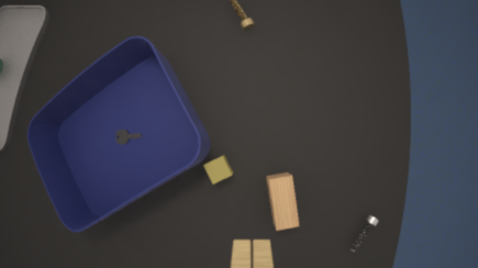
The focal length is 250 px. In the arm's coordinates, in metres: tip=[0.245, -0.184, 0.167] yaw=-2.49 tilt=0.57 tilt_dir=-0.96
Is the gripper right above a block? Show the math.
Block: pixel (218, 169)
Going straight down, the gripper lands at: (246, 178)
Gap right in the image ~ -0.037 m
Gap up in the image ~ 0.016 m
Image right, in the arm's axes = (cos(yaw), sin(yaw)) = (cos(-2.49), sin(-2.49)) = (-0.795, -0.606)
Image up, in the arm's axes = (-sin(yaw), cos(yaw)) = (0.606, -0.795)
Move = gap right * image right + gap up * image up = -0.037 * (-0.795, -0.606) + 0.016 * (0.606, -0.795) = (0.039, 0.010) m
Goal = tip + move = (0.245, -0.184) + (0.039, 0.010) = (0.284, -0.174) m
Distance to move = sqrt(0.039**2 + 0.010**2) = 0.040 m
Lined up (within 0.02 m)? 0.040 >= 0.02, so no
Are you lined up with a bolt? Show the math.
Bolt: pixel (364, 231)
Going straight down, the gripper lands at: (246, 178)
Gap right in the image ~ 0.180 m
Gap up in the image ~ -0.086 m
Image right, in the arm's axes = (cos(yaw), sin(yaw)) = (cos(-2.49), sin(-2.49)) = (-0.795, -0.606)
Image up, in the arm's axes = (-sin(yaw), cos(yaw)) = (0.606, -0.795)
Move = gap right * image right + gap up * image up = 0.180 * (-0.795, -0.606) + (-0.086) * (0.606, -0.795) = (-0.195, -0.041) m
Goal = tip + move = (0.245, -0.184) + (-0.195, -0.041) = (0.050, -0.225) m
Distance to move = sqrt((-0.195)**2 + (-0.041)**2) = 0.199 m
Lined up (within 0.02 m)? 0.199 >= 0.02, so no
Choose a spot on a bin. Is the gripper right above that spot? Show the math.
Bin: pixel (91, 127)
Going straight down, the gripper lands at: (246, 178)
Gap right in the image ~ -0.245 m
Gap up in the image ~ 0.083 m
Image right, in the arm's axes = (cos(yaw), sin(yaw)) = (cos(-2.49), sin(-2.49)) = (-0.795, -0.606)
Image up, in the arm's axes = (-sin(yaw), cos(yaw)) = (0.606, -0.795)
Move = gap right * image right + gap up * image up = -0.245 * (-0.795, -0.606) + 0.083 * (0.606, -0.795) = (0.245, 0.082) m
Goal = tip + move = (0.245, -0.184) + (0.245, 0.082) = (0.490, -0.102) m
Distance to move = sqrt(0.245**2 + 0.082**2) = 0.258 m
Lined up (within 0.02 m)? 0.258 >= 0.02, so no
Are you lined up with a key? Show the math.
Key: pixel (125, 136)
Going straight down, the gripper lands at: (246, 178)
Gap right in the image ~ -0.179 m
Gap up in the image ~ 0.065 m
Image right, in the arm's axes = (cos(yaw), sin(yaw)) = (cos(-2.49), sin(-2.49)) = (-0.795, -0.606)
Image up, in the arm's axes = (-sin(yaw), cos(yaw)) = (0.606, -0.795)
Move = gap right * image right + gap up * image up = -0.179 * (-0.795, -0.606) + 0.065 * (0.606, -0.795) = (0.182, 0.057) m
Goal = tip + move = (0.245, -0.184) + (0.182, 0.057) = (0.427, -0.127) m
Distance to move = sqrt(0.182**2 + 0.057**2) = 0.191 m
Lined up (within 0.02 m)? 0.191 >= 0.02, so no
